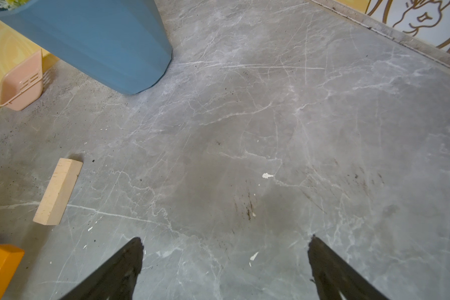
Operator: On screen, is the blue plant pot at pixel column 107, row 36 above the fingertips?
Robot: Yes
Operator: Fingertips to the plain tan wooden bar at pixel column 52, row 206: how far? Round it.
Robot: 0.23 m
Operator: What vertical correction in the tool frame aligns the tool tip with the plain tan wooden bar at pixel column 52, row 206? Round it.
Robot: Down by 0.06 m
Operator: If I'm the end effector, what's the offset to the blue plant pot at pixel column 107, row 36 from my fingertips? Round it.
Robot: Left by 0.11 m / up by 0.11 m / forward by 0.13 m
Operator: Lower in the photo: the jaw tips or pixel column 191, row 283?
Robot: Pixel column 191, row 283
